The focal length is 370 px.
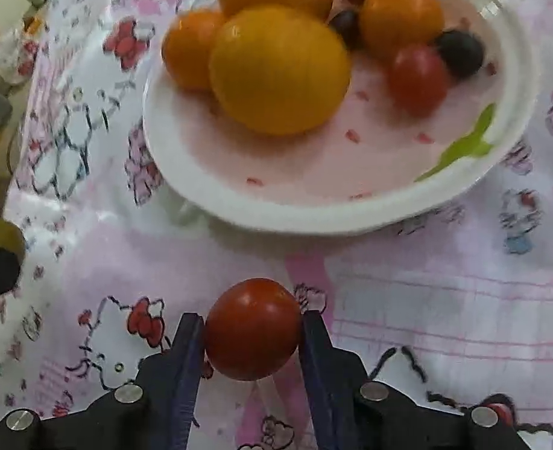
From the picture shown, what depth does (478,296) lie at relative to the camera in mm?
119

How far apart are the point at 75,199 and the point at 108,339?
8.9 cm

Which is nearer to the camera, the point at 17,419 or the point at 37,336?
the point at 17,419

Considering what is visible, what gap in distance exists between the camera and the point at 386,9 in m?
0.146

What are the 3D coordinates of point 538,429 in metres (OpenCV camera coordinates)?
(0.092, 0.069, 0.090)

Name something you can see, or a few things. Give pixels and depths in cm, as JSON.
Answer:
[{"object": "red tomato", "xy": [251, 328], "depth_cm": 11.2}]

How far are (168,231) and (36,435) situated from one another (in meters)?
0.127

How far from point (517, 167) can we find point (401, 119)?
0.056 metres

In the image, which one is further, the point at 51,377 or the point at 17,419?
the point at 51,377

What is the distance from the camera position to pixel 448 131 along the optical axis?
0.142 m

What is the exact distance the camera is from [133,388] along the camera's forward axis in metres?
0.077

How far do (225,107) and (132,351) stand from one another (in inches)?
4.73

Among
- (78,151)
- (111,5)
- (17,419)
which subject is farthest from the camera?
(111,5)

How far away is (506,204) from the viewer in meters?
0.123

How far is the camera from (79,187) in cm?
20.2

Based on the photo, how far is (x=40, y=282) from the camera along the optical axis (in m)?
0.183

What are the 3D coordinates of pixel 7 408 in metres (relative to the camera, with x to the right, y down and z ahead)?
(-0.158, 0.109, 0.158)

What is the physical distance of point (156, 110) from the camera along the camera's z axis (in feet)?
0.585
